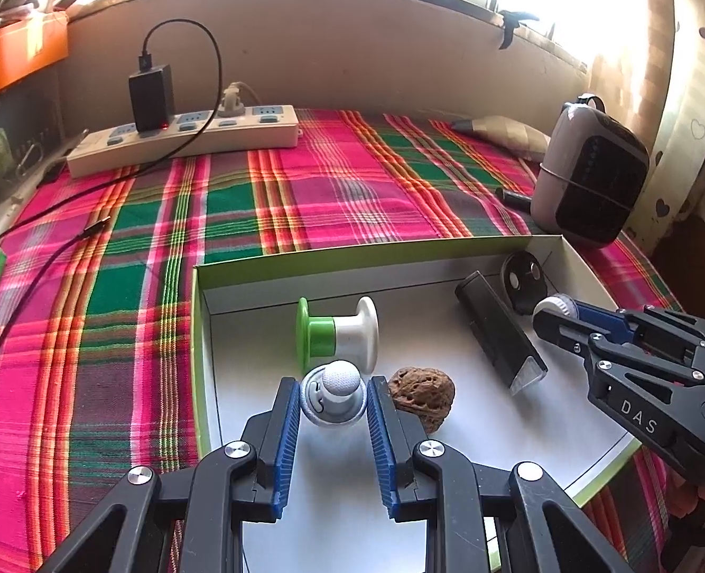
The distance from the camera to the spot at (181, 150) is 266 millimetres.
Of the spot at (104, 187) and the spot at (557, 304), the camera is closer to the spot at (557, 304).
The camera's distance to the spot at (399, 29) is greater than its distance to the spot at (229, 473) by 299 millimetres.
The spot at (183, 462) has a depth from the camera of 105 millimetres.
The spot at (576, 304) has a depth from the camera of 167 millimetres.
